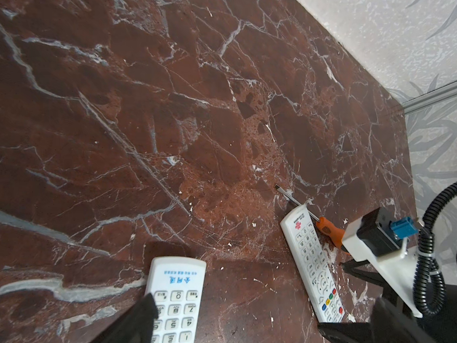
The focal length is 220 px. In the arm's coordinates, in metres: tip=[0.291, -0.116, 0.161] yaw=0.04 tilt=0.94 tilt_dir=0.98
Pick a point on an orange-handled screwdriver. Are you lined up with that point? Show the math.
Orange-handled screwdriver: at (325, 225)
Going straight down, the gripper lands at: (163, 278)
Gap right in the image ≈ 0.242 m
Gap up in the image ≈ 0.053 m
Image right, in the arm's axes = (cos(yaw), sin(yaw)) = (cos(0.04), sin(0.04)) = (0.999, 0.040)
Image up, in the arm's axes = (-sin(yaw), cos(yaw)) = (-0.040, 0.999)
Move = gap right × image right + gap up × image up = 0.242 × (0.999, 0.040) + 0.053 × (-0.040, 0.999) = (0.240, 0.063) m
New position = tip + move = (0.291, -0.116) + (0.240, 0.063) = (0.531, -0.053) m
Length of the move = √(0.240² + 0.063²) = 0.248 m
Lined up (within 0.02 m)? 0.248 ≥ 0.02, so no
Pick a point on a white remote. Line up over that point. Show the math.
White remote: at (297, 225)
Going straight down, the gripper lands at: (163, 278)
Gap right in the image ≈ 0.170 m
Gap up in the image ≈ 0.050 m
Image right, in the arm's axes = (cos(yaw), sin(yaw)) = (cos(0.04), sin(0.04)) = (0.999, 0.040)
Image up, in the arm's axes = (-sin(yaw), cos(yaw)) = (-0.040, 0.999)
Move = gap right × image right + gap up × image up = 0.170 × (0.999, 0.040) + 0.050 × (-0.040, 0.999) = (0.168, 0.057) m
New position = tip + move = (0.291, -0.116) + (0.168, 0.057) = (0.459, -0.059) m
Length of the move = √(0.168² + 0.057²) = 0.177 m
Lined up before the move (within 0.02 m)? 0.177 ≥ 0.02, so no
